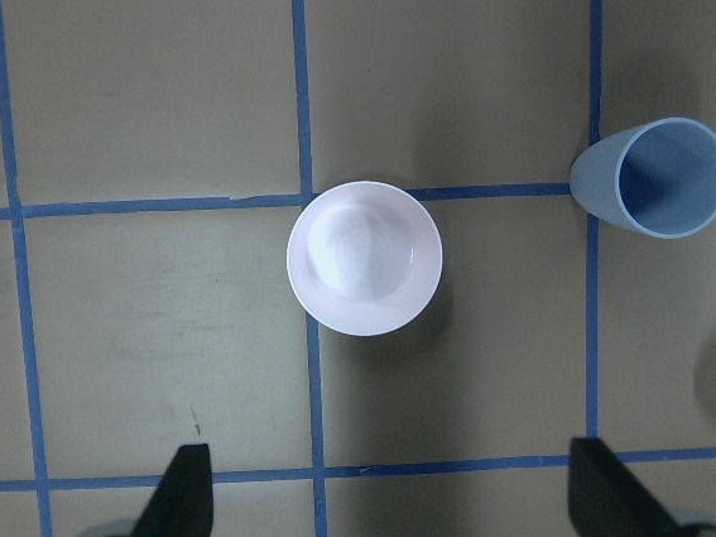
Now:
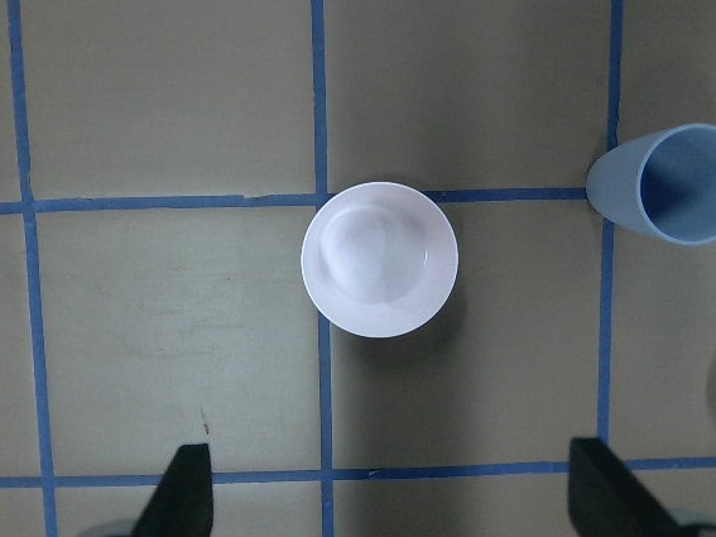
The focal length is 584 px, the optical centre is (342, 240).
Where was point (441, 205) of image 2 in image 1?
[425, 203]
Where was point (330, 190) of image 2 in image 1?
[315, 190]
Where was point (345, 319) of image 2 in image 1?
[333, 318]
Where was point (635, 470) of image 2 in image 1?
[628, 465]
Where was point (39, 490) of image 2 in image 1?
[34, 493]
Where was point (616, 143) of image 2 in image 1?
[598, 138]
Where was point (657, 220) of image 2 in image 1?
[637, 214]
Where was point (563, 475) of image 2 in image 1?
[555, 471]
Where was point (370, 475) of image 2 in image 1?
[361, 473]
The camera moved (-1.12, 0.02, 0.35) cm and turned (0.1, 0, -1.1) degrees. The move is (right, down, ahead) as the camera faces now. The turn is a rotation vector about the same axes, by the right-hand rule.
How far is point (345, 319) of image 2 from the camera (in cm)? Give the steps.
Match in image 1: (333, 318)
Lens distortion: small
With the camera's turn undone = (333, 318) rotated by (-0.1, 0, 1.1) degrees = (331, 319)
Shift in x = 331 - 345 = -14 px
Pixels from centre = 331 - 342 = -11 px
Depth = (focal length × move right - pixels from centre × move ahead) / shift = (584 × (-1.12) - (-11) × 0.35) / (-14) = (-654.08 - (-3.85)) / (-14) = -650.23 / (-14) = 46.4 cm
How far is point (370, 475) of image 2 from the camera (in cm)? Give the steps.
Match in image 1: (361, 473)
Lens distortion: small
With the camera's turn undone = (361, 473) rotated by (-0.1, 0, 1.1) degrees = (357, 475)
Shift in x = 357 - 370 = -13 px
Pixels from centre = 357 - 342 = 15 px
Depth = (focal length × move right - pixels from centre × move ahead) / shift = (584 × (-1.12) - 15 × 0.35) / (-13) = (-654.08 - 5.25) / (-13) = -659.33 / (-13) = 50.7 cm
